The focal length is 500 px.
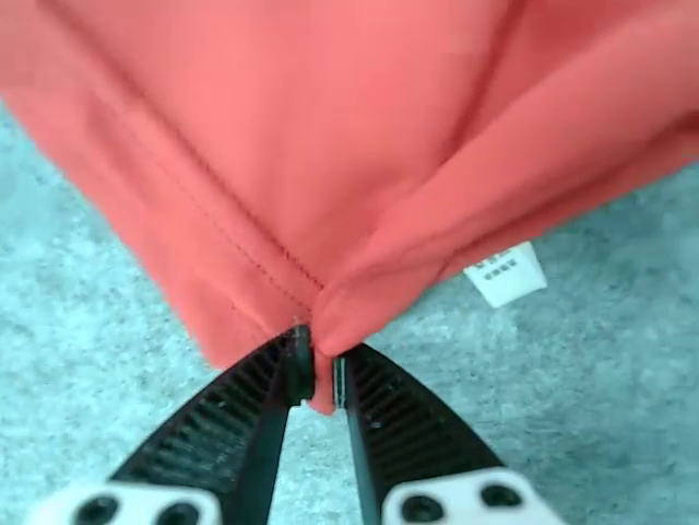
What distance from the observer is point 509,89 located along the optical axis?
4.02 inches

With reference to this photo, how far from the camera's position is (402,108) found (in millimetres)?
102

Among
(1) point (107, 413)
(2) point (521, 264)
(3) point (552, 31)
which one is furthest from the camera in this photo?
(1) point (107, 413)

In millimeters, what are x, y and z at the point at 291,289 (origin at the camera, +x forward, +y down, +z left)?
(119, 8, 11)

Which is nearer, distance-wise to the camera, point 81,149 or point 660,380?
point 81,149

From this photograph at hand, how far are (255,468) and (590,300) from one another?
0.300ft

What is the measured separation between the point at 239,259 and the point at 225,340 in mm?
24

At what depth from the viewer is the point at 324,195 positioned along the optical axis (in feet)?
0.361

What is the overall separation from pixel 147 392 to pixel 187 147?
7.2 centimetres

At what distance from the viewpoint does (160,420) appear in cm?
14.3

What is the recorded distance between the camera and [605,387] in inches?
5.38

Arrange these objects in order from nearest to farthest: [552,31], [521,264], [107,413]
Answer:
[552,31] → [521,264] → [107,413]

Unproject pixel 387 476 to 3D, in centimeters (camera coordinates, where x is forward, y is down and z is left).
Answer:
(8.1, 3.6, -0.8)

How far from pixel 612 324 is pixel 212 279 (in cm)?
10.2

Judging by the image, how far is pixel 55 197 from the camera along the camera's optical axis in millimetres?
116

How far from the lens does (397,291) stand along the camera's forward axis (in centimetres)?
11.7

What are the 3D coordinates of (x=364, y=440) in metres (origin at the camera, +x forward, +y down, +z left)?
(0.090, 0.033, -0.005)

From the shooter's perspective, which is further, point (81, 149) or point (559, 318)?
point (559, 318)

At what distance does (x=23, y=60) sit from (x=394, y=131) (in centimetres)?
7.6

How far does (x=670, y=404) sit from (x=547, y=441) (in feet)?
0.114

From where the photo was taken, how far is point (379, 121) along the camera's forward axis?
0.337 feet

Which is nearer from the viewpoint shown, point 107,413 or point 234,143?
point 234,143

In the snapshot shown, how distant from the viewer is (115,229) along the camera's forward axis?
0.116 metres
